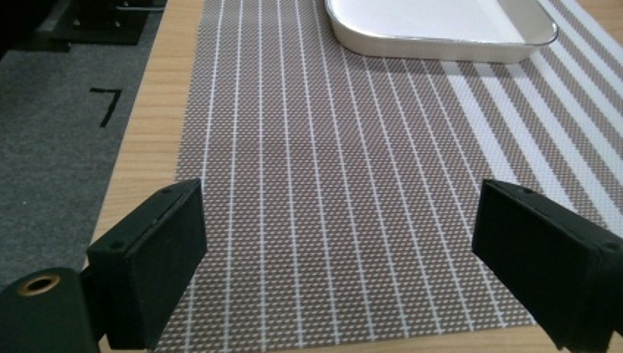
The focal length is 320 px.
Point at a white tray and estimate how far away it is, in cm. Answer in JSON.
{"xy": [441, 28], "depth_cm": 22.4}
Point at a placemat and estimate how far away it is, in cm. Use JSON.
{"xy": [331, 161], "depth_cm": 15.3}
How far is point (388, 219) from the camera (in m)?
0.139
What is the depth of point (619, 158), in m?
0.173
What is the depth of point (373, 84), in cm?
18.5
